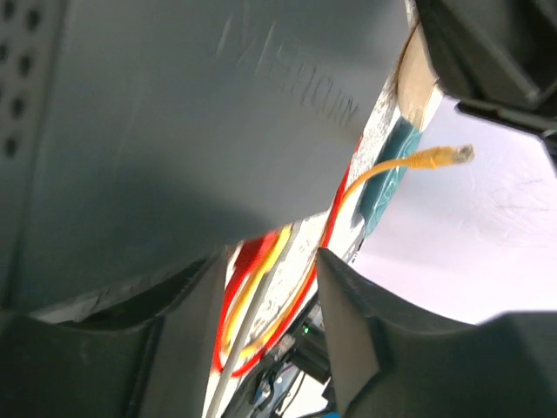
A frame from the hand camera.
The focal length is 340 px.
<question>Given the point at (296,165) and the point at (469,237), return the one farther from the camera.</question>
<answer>Of the point at (296,165) and the point at (469,237), the one sitting further away is the point at (469,237).</answer>
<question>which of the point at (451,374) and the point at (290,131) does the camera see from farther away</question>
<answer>Comparing the point at (290,131) and the point at (451,374), the more distant object is the point at (290,131).</answer>
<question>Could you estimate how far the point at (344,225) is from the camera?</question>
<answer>From where the picture was taken, the point at (344,225) is about 42.4 cm away.</answer>
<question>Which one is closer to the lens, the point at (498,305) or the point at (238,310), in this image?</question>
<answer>Of the point at (498,305) and the point at (238,310), the one in front from the camera's view is the point at (238,310).</answer>
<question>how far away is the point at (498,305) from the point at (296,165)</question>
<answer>The direct distance between the point at (296,165) and the point at (498,305) works out to 62.3 cm.</answer>
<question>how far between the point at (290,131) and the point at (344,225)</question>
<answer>The distance separating the point at (290,131) and the point at (344,225) is roughly 33.6 cm.</answer>
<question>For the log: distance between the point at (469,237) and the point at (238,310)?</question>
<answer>The estimated distance from the point at (238,310) to the point at (469,237) is 51.7 cm.</answer>
